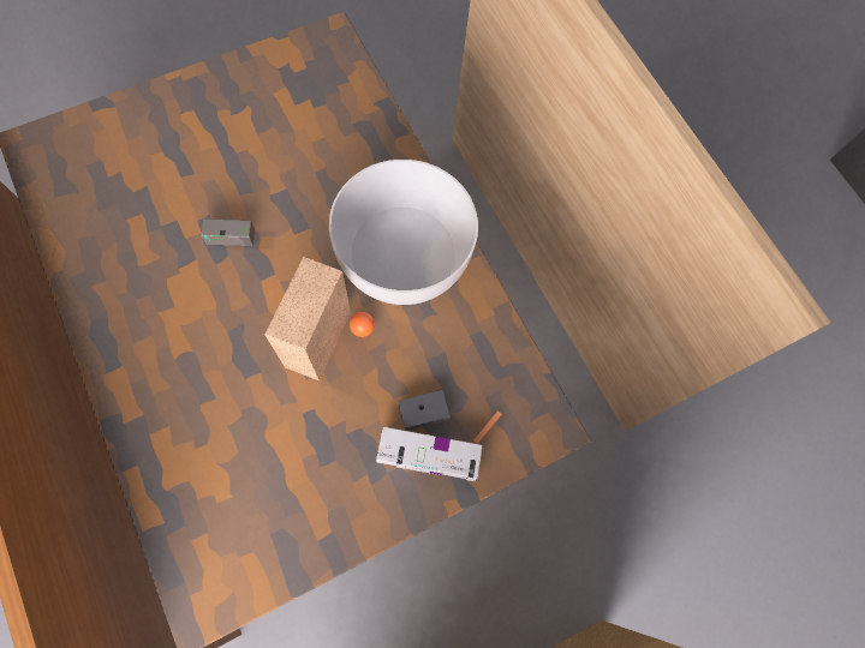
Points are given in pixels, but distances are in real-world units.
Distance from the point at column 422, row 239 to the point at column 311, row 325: 307 mm
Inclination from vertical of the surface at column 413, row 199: 25 degrees
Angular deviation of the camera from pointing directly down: 19 degrees
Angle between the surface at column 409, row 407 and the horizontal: 0 degrees
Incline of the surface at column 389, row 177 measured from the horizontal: 84 degrees
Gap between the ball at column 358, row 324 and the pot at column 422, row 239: 26 mm
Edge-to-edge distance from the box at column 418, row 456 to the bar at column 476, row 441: 6 mm
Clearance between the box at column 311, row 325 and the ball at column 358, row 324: 9 mm
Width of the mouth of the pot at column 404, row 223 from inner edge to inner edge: 220 mm
